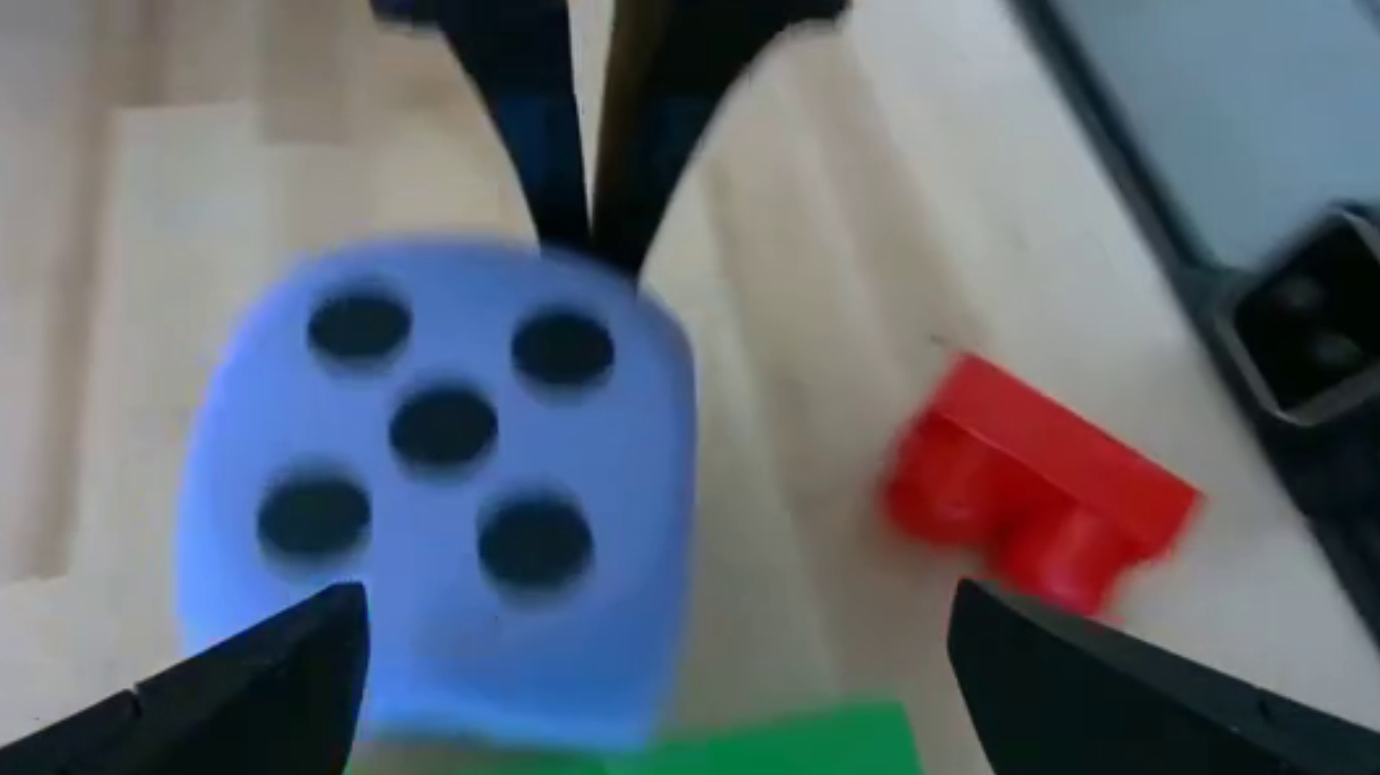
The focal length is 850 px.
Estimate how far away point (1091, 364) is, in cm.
24.7
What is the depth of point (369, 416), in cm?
12.6
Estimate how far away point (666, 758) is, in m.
0.159
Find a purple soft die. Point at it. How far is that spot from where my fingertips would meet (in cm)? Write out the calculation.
Where the fingertips would meet: at (667, 614), depth ≈ 11.0 cm
Purple soft die: at (444, 429), depth ≈ 12.6 cm
Ahead = object depth − fingertip depth = 12.6 − 11.0 = 1.6 cm
Right of the fingertips ≈ -3.2 cm
Down from the fingertips ≈ -2.5 cm
Straight-line distance = √(ahead² + right² + down²) = √(1.6² + (-3.2)² + (-2.5)²) = 4.4 cm
